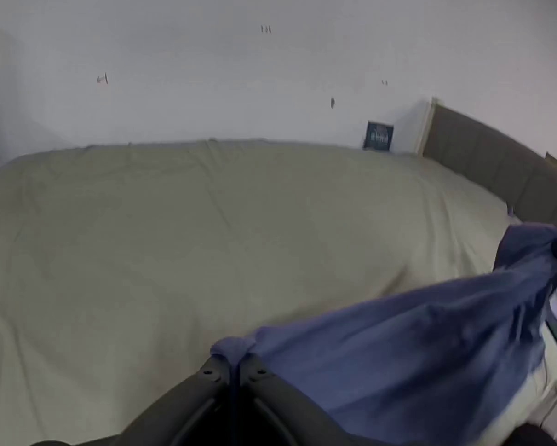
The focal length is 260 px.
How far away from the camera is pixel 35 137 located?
2.506 feet

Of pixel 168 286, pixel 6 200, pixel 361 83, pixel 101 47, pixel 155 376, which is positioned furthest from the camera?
pixel 361 83

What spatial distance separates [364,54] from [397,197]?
755 millimetres

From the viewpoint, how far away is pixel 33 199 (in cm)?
45.8

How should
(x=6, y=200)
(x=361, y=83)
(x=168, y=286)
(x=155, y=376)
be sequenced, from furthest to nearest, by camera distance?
(x=361, y=83)
(x=6, y=200)
(x=168, y=286)
(x=155, y=376)

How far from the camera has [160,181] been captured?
0.62m

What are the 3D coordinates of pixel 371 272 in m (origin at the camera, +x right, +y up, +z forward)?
(0.171, -0.087, 0.454)

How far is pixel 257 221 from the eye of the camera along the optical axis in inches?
20.74

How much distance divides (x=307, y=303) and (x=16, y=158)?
121.3 centimetres

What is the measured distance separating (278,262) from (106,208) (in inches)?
15.15

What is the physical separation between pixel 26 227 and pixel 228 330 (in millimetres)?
491

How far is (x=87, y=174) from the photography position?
606 millimetres

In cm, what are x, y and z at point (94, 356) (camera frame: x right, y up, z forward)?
(-21.5, -16.0, 22.9)

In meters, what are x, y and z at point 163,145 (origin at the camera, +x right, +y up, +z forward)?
(-0.417, 0.297, 0.877)

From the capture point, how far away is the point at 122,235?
1.360ft

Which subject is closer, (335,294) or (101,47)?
(335,294)

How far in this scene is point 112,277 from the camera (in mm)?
332

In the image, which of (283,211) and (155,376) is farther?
(283,211)

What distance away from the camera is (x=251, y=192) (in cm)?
63.4

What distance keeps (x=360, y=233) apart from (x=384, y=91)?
0.98 metres

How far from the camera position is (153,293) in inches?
12.95

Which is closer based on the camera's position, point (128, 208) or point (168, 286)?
point (168, 286)

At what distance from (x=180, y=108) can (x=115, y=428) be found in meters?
1.06
